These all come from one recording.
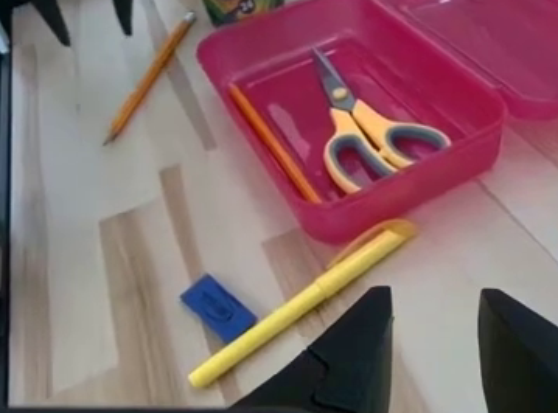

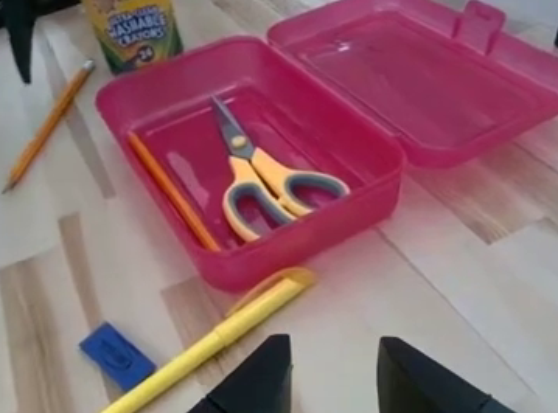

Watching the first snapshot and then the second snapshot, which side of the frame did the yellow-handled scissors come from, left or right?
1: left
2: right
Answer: 2
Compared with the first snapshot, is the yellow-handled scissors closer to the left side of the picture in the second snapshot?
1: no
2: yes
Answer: 2
